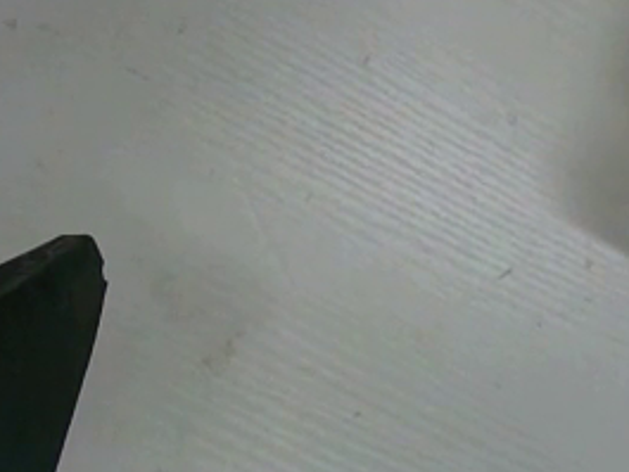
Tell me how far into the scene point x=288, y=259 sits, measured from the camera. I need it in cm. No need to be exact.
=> 25 cm
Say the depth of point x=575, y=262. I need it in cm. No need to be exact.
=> 28 cm
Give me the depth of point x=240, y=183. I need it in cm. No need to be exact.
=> 25 cm
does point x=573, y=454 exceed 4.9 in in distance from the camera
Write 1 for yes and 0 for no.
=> 1
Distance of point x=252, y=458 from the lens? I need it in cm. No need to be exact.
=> 25 cm
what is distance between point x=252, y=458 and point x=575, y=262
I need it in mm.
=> 110 mm
